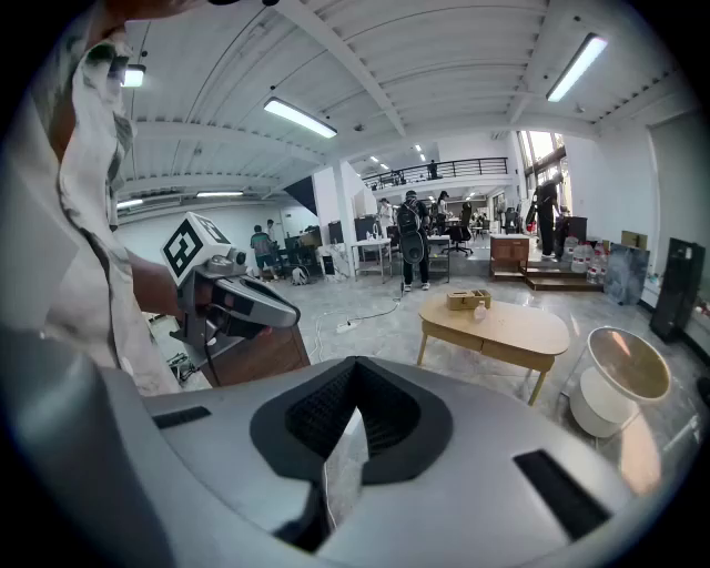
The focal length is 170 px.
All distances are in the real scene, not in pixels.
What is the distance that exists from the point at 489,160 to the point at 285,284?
10529mm

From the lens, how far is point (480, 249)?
3666 mm

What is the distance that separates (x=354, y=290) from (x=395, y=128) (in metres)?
3.312

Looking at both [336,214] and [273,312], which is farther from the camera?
[336,214]

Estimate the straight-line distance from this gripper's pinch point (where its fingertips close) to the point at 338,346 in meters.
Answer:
1.680

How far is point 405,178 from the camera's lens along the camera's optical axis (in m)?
8.298

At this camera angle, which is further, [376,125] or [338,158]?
[338,158]

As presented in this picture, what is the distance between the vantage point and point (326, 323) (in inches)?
83.33

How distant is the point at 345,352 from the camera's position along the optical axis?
1.550 metres

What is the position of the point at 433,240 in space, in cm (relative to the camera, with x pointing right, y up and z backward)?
(130.3, 63.4, -274.1)

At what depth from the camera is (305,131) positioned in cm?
238.9

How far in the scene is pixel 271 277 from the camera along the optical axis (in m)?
4.892

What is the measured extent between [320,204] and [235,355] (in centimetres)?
431.1

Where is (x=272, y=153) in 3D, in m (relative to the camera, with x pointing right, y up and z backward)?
(-1.844, 2.644, -2.892)

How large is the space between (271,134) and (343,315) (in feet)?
10.854

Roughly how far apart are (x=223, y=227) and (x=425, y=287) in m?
5.860

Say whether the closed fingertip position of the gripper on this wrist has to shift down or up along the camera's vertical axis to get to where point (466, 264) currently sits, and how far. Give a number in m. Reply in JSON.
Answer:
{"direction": "up", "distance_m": 0.289}

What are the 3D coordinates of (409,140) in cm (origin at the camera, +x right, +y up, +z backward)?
(99.0, 261.5, -261.9)

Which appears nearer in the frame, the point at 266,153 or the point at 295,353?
the point at 295,353

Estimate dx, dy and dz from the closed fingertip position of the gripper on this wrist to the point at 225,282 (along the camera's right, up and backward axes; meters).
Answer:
(-0.153, 0.046, -0.065)

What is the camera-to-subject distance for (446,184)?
7.389m

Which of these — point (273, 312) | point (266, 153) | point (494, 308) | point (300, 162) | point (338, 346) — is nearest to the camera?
point (273, 312)

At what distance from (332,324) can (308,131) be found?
3.309 m

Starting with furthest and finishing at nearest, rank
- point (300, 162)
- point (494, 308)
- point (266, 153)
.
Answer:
1. point (300, 162)
2. point (266, 153)
3. point (494, 308)

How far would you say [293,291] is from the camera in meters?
3.535

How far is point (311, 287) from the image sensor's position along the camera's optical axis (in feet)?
11.766

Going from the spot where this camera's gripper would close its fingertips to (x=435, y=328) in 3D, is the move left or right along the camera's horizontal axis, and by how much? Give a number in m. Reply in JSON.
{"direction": "right", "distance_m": 0.525}
